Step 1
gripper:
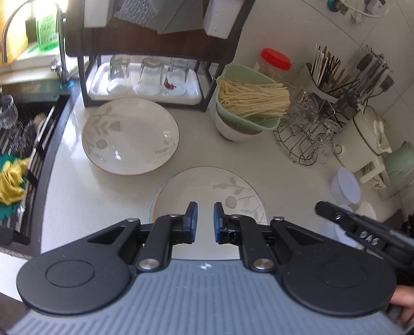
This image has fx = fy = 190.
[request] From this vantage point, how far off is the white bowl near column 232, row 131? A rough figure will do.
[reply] 38 centimetres
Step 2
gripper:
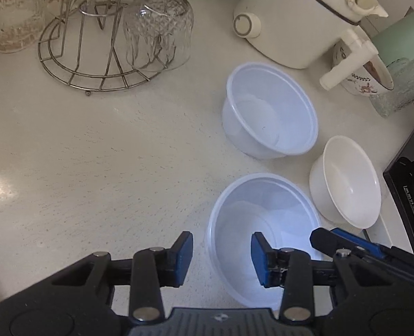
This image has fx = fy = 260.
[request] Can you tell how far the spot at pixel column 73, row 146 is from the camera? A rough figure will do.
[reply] 21 centimetres
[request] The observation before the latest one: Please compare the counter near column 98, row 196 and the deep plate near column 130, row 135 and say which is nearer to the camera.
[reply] the counter
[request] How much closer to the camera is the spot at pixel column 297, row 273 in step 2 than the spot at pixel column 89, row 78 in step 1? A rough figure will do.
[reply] 34 centimetres
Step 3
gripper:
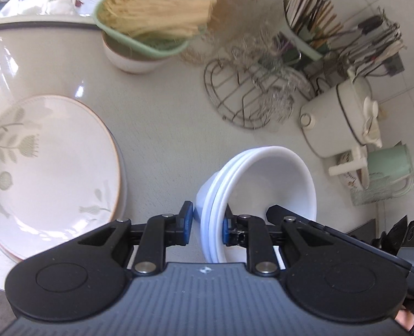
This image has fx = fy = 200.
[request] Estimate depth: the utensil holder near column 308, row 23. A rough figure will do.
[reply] 34 centimetres
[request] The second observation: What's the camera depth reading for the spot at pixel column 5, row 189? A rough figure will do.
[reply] 17 centimetres
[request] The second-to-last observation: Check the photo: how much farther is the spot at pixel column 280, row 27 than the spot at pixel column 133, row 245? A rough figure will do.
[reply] 11 centimetres
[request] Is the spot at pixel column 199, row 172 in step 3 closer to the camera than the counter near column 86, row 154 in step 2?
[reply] nope
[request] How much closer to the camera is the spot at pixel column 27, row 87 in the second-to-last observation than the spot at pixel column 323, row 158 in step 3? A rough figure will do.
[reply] 31 centimetres
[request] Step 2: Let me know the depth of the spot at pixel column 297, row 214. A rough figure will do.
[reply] 22 centimetres
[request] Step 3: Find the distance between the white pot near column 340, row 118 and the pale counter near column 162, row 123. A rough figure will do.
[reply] 39 centimetres
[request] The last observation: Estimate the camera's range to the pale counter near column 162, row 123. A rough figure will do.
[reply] 30 centimetres
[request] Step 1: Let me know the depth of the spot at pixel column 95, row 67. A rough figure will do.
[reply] 45 centimetres
